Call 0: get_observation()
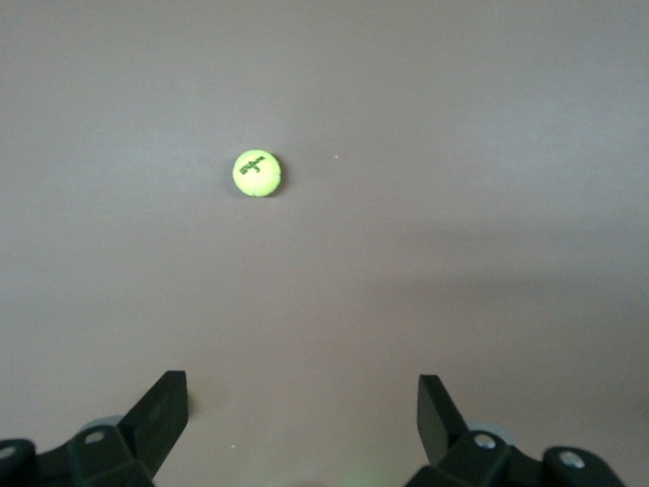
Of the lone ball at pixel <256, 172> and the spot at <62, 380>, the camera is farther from the spot at <62, 380>.
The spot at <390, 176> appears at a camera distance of 62.1 cm.
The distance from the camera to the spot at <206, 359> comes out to 67.0 cm.
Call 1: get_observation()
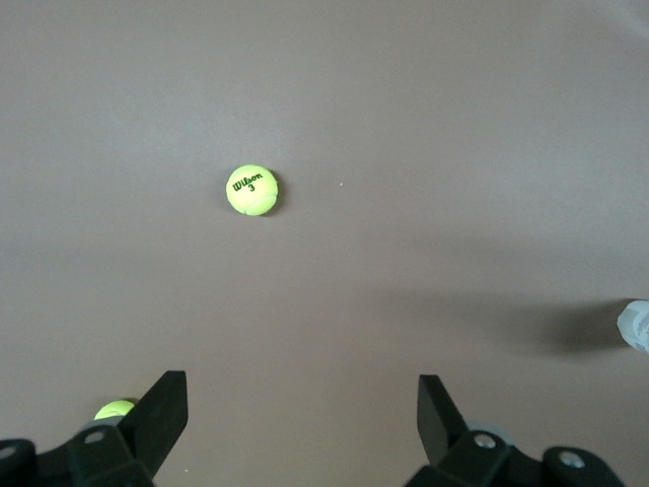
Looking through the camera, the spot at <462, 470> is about 9.1 cm away.
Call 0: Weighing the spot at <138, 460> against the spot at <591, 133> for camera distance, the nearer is the spot at <138, 460>.
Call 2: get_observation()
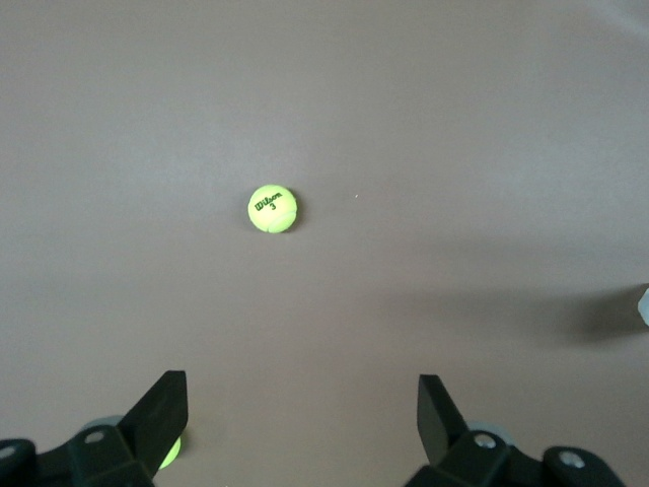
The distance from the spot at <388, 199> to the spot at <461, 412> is 35.7 cm.
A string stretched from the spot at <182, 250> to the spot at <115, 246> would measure 11.0 cm.
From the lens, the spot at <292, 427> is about 63.9 cm away.
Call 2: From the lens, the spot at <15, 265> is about 63.3 cm away.
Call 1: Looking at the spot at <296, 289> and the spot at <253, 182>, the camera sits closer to the spot at <253, 182>.
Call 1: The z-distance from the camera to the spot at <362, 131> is 55.5 cm.
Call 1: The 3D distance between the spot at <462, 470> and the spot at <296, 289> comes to 50.7 cm.
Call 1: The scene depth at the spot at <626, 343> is 58.2 cm.
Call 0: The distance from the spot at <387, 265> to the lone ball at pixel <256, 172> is 25.5 cm.
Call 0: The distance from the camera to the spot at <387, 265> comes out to 64.2 cm.
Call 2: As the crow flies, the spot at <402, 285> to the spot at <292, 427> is 29.4 cm.
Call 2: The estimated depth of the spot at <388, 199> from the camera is 59.0 cm.
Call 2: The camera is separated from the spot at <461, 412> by 62.1 cm.
